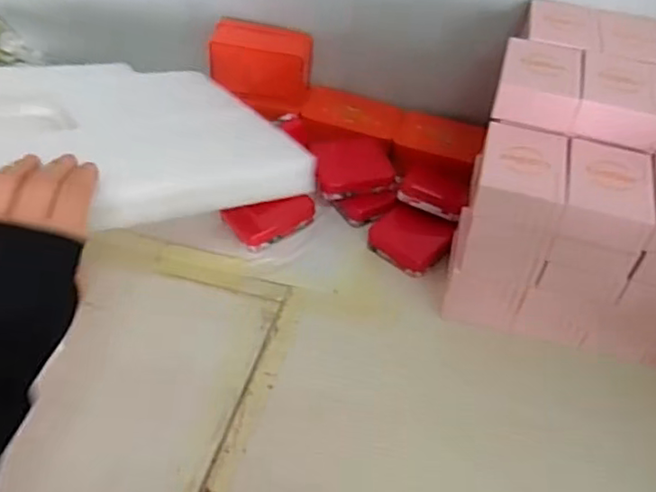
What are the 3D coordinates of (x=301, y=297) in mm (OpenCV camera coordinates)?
(-25, 50, 590)

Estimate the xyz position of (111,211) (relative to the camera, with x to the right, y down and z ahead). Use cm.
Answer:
(-14.9, -2.4, 42.8)

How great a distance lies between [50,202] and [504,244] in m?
0.34

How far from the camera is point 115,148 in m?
0.48

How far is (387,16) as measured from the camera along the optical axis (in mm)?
706

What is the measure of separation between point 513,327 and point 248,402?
0.816ft

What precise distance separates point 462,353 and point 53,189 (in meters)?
0.37

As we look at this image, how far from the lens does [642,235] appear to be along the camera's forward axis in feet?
1.47

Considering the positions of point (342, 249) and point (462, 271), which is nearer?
point (462, 271)

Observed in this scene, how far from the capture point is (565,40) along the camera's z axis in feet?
1.80

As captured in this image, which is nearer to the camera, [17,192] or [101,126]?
[17,192]

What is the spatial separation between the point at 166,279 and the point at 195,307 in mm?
45

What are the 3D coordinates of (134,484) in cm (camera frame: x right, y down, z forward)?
(-14.4, 17.9, 46.5)

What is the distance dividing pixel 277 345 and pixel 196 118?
0.700 feet

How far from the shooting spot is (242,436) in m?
0.49

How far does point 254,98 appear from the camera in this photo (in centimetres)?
71.2

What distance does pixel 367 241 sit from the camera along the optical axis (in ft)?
2.10

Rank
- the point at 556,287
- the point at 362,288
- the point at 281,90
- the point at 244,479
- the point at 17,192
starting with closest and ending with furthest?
1. the point at 17,192
2. the point at 244,479
3. the point at 556,287
4. the point at 362,288
5. the point at 281,90

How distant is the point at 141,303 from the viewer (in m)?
0.57

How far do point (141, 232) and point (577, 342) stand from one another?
447 mm

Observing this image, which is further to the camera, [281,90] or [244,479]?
[281,90]

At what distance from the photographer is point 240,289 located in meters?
0.60

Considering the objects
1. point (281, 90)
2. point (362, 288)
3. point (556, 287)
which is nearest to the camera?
point (556, 287)
